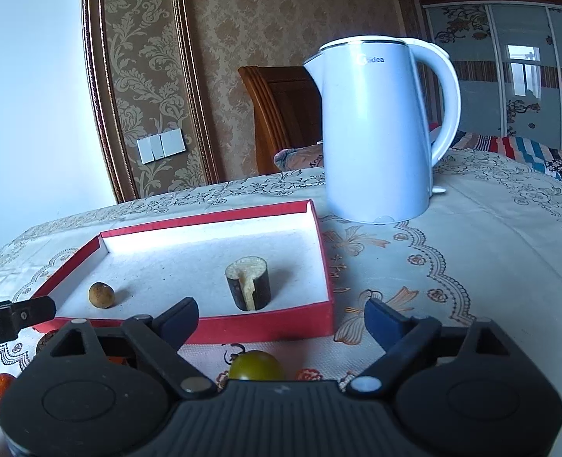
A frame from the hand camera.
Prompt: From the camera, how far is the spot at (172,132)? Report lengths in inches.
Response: roughly 38.1 in

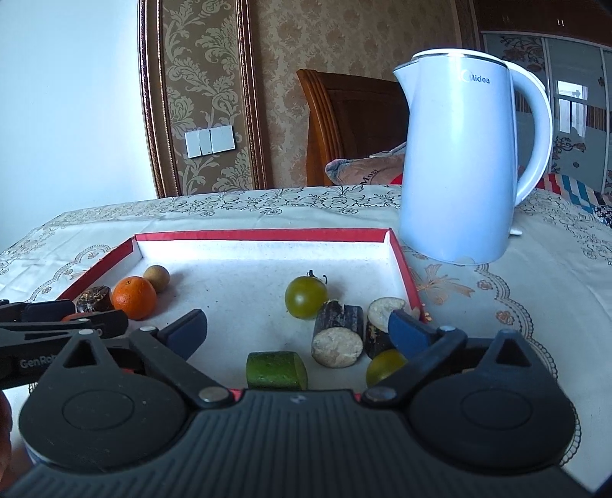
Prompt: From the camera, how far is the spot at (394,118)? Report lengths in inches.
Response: roughly 52.9 in

